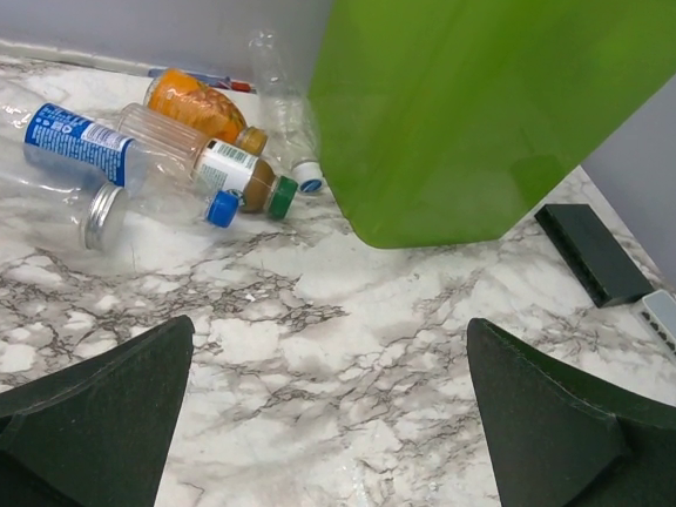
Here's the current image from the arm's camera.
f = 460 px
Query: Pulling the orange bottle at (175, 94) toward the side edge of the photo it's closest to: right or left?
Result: left
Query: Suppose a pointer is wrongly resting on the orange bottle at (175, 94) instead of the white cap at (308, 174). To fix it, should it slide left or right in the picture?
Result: right
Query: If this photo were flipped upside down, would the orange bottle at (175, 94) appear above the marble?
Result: no
